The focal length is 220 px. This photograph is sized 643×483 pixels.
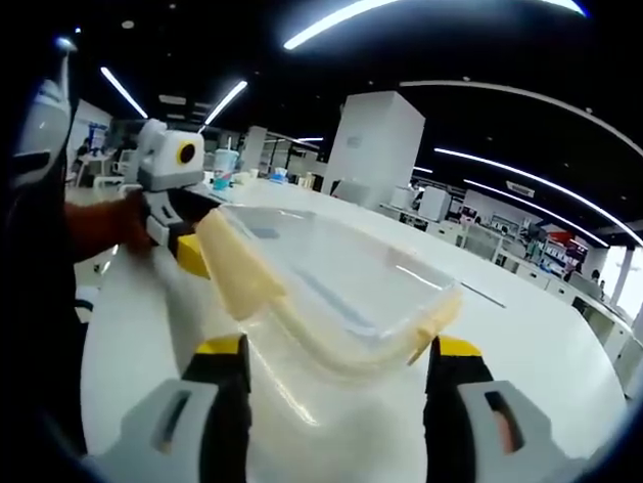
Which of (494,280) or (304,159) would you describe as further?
(304,159)

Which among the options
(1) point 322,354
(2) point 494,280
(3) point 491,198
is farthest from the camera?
(3) point 491,198

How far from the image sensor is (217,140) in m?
5.722

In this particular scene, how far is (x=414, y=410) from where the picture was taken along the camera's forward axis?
0.341 feet

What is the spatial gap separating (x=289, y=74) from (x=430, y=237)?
3.931 metres

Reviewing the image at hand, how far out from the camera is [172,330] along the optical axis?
125 mm

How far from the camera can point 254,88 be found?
3.810 m

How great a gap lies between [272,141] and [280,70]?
117.80 inches

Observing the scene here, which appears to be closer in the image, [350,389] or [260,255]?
[260,255]

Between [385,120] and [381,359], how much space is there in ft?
11.343

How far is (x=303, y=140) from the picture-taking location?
5.330 metres

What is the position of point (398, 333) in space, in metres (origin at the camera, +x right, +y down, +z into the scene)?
(0.030, 0.036, 0.076)

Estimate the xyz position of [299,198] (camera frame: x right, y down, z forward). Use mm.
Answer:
(-112, -216, 1055)

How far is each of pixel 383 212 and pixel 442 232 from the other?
3.486 feet

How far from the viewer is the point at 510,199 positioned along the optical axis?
14.131 ft

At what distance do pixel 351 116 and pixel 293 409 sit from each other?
3.964 meters

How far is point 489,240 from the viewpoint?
1732 millimetres

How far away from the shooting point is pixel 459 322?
0.232 m

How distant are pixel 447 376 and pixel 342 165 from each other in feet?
11.848

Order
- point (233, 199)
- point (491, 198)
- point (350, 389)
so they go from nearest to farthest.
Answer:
point (350, 389)
point (233, 199)
point (491, 198)

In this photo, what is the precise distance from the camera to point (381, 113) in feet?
9.324

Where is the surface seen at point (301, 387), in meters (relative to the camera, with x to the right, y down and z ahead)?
(-0.015, 0.094, 0.116)

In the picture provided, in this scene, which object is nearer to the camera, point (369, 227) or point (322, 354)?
point (322, 354)
